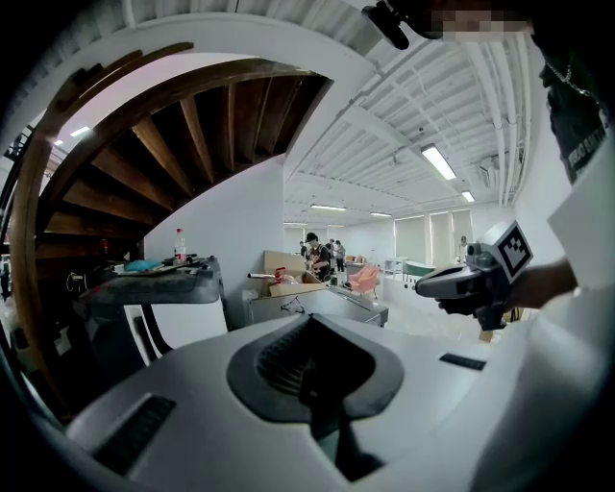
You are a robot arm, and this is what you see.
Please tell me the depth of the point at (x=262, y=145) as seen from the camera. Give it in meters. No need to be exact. I'd estimate 1.53 meters.
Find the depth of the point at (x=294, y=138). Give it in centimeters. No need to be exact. The camera is 152 centimeters from the point at (x=294, y=138).
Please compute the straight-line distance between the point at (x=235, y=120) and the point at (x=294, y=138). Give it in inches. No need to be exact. Roughly 31 inches in a straight line.
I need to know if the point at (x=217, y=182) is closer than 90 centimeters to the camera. no
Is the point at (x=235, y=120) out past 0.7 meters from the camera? yes
